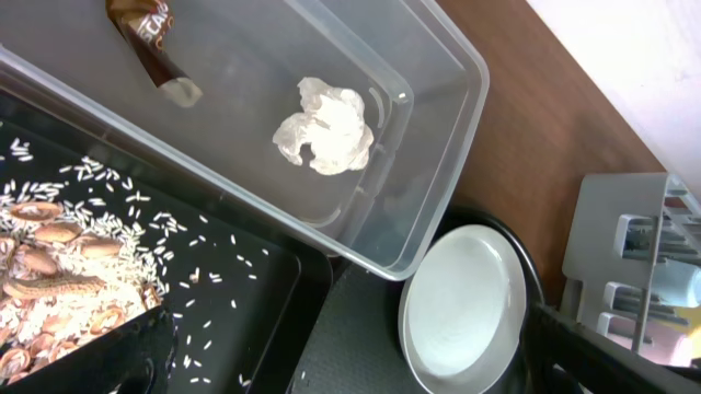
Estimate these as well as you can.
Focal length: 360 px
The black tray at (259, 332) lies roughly twenty-two centimetres from the fingertips.
